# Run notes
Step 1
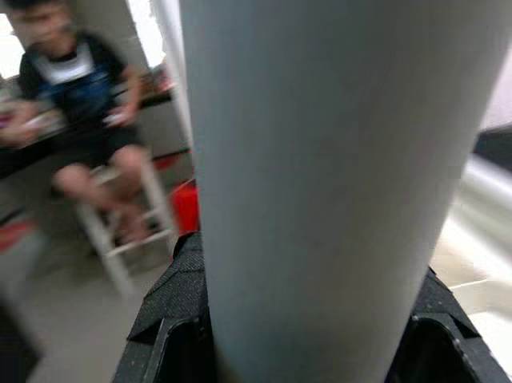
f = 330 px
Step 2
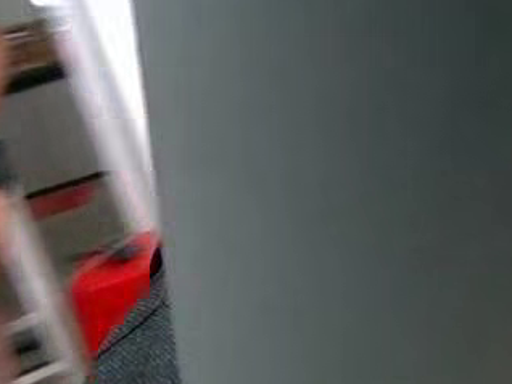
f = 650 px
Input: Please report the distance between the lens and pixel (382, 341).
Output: 0.05 meters
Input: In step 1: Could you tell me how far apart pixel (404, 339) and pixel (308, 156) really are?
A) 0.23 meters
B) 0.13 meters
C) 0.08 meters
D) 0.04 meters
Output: D) 0.04 meters
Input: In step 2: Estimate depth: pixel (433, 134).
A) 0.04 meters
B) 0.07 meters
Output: A) 0.04 meters
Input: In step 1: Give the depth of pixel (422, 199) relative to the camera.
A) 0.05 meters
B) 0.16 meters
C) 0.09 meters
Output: A) 0.05 meters
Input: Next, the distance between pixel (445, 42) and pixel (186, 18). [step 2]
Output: 0.02 meters
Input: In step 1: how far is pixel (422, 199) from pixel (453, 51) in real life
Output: 0.02 meters
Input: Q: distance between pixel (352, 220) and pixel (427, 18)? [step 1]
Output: 0.03 meters
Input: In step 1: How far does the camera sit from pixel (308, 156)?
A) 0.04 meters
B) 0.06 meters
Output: A) 0.04 meters
